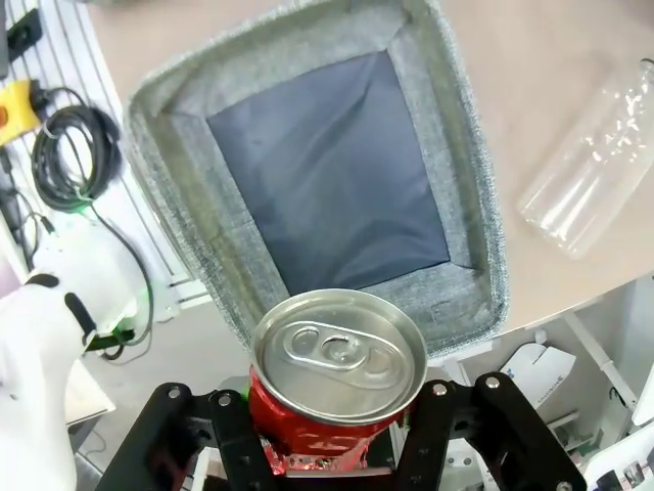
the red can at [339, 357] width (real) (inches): 1.9
